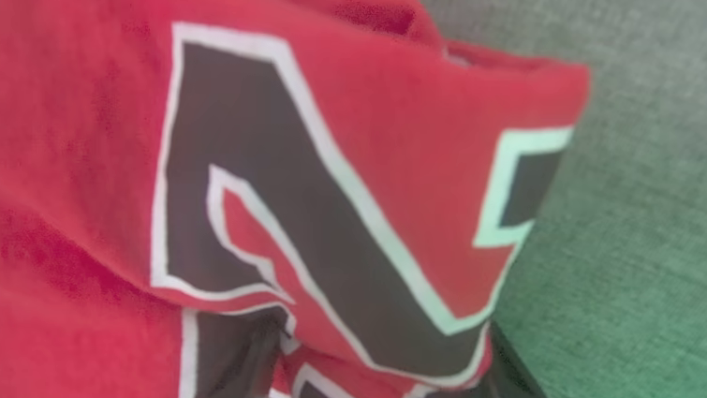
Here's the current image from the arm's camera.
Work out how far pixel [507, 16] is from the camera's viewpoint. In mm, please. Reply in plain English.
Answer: Pixel [507, 16] appears at a camera distance of 75 mm.
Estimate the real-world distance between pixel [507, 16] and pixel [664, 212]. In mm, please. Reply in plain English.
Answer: A straight line from pixel [507, 16] to pixel [664, 212] would be 39 mm long.
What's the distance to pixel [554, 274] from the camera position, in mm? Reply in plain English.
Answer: The picture puts pixel [554, 274] at a depth of 77 mm.
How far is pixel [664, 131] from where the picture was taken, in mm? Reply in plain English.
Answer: By my estimate, pixel [664, 131] is 70 mm from the camera.
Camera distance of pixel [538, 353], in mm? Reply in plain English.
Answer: The distance between the camera and pixel [538, 353] comes out to 80 mm.
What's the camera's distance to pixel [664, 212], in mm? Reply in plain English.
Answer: Pixel [664, 212] is at a depth of 70 mm.
